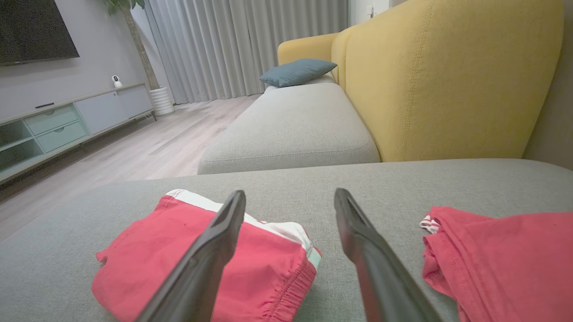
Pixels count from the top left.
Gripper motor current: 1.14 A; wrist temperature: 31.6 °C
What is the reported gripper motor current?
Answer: 1.14 A
depth of the white ribbed pot at (161,100)
Use centimetres. Reply in plain English.
Answer: Maybe 312 cm.
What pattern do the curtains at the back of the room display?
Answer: The curtains hang in regular vertical folds.
For the teal pillow at (298,71) and point (173,46), which is farther from the camera? Reply in plain English.
Answer: Looks like point (173,46).
Now find how far point (321,101) is from the white ribbed pot at (161,100). Use centimetres. Reply in plain English.
Answer: That's roughly 296 cm.
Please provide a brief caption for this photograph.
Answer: Robot gripper above a sofa in a living room
Is point (271,48) further back in the scene than the low media cabinet at (67,121)?
Answer: yes
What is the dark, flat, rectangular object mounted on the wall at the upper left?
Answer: A television
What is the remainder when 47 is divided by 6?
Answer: The remainder when 47 is divided by 6 is 5.
